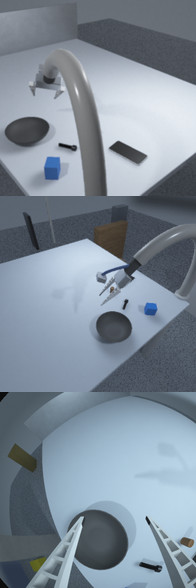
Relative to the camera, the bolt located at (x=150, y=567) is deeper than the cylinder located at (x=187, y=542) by 3.3 cm.
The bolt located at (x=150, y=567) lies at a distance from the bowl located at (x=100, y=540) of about 18.2 cm.
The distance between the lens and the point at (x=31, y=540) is 82.7 cm.
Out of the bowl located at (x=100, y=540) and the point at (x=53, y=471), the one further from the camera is the point at (x=53, y=471).
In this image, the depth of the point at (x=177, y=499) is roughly 19.7 cm.
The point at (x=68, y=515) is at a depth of 31.5 cm.
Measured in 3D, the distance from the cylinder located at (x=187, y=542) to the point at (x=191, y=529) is 6.8 cm.
